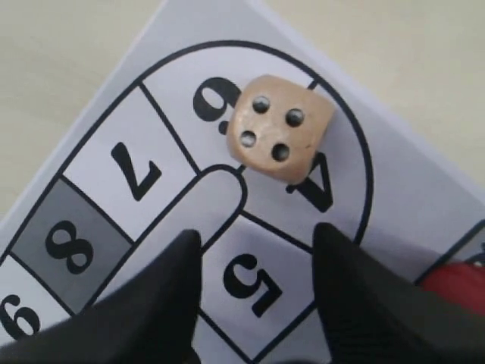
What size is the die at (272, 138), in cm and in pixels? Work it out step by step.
True span: about 2.9 cm
Edge pixels: (259, 171), (294, 84)
Span in pixels = sqrt((294 - 259)^2 + (171 - 84)^2) = 94 px
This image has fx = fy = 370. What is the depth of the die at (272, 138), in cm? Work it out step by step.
Distance from the camera = focal length * true span / span in pixels = 370 * 2.9 / 94 = 11.4 cm
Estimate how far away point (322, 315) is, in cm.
10.7
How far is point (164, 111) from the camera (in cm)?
15.5
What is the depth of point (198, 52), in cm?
15.0
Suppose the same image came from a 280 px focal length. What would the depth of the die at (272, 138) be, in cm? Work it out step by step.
Distance from the camera = focal length * true span / span in pixels = 280 * 2.9 / 94 = 8.6 cm
